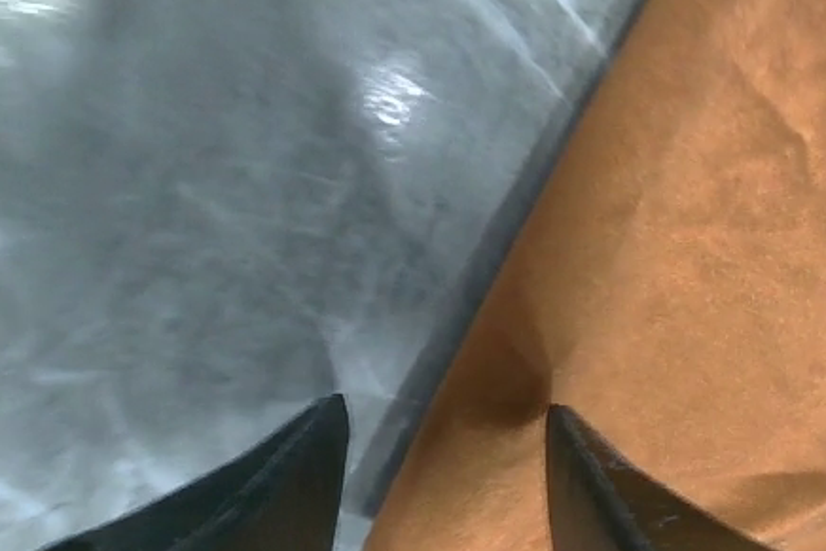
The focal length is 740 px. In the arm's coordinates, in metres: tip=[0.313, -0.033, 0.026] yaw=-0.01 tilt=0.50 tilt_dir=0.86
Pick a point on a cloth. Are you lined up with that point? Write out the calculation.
Cloth: pixel (794, 267)
Spot straight below the gripper: (421, 374)
Gap right in the image ≈ 0.099 m
Gap up in the image ≈ 0.012 m
Image right, in the arm's axes = (cos(yaw), sin(yaw)) = (cos(-0.01), sin(-0.01)) = (1.000, -0.010)
Image up, in the arm's axes = (-sin(yaw), cos(yaw)) = (0.010, 1.000)
Move = gap right · image right + gap up · image up = 0.099 · (1.000, -0.010) + 0.012 · (0.010, 1.000) = (0.099, 0.011) m
New position = tip + move = (0.313, -0.033) + (0.099, 0.011) = (0.412, -0.022) m
Distance to move = √(0.099² + 0.011²) = 0.100 m
Lined up (within 0.02 m)? 0.100 ≥ 0.02, so no
